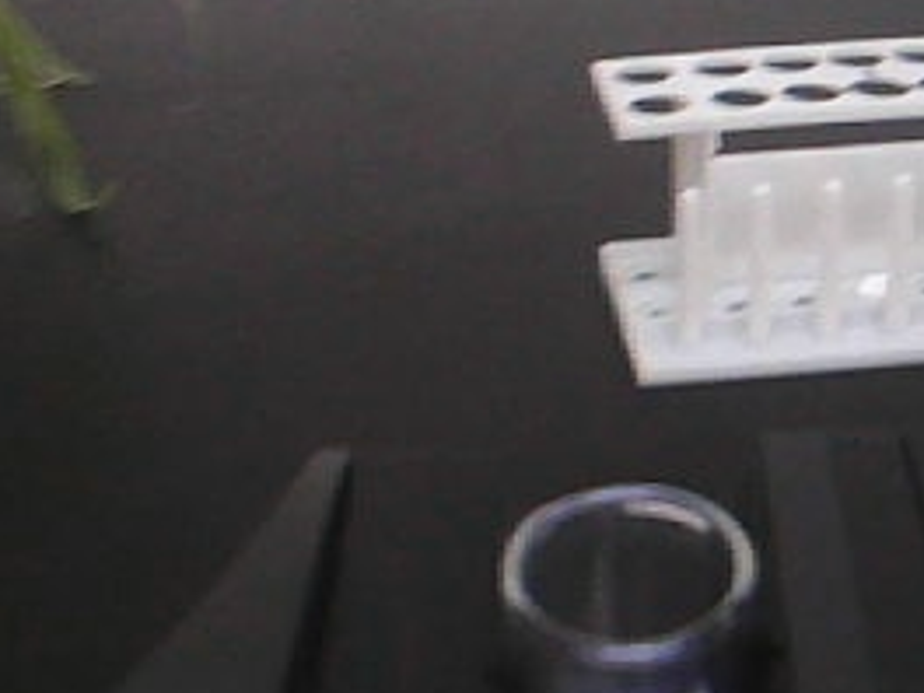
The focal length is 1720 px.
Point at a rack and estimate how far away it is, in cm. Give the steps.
Pixel: (887, 208)
Edge pixels: (879, 38), (902, 363)
Size in pixels = sqrt((902 - 879)^2 + (363 - 38)^2) = 326 px
True size ≈ 13.7 cm
Depth = focal length * true size / size in pixels = 1720 * 13.7 / 326 = 72.3 cm
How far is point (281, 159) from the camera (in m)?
0.851
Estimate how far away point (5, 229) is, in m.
0.780
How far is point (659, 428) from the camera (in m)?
0.622
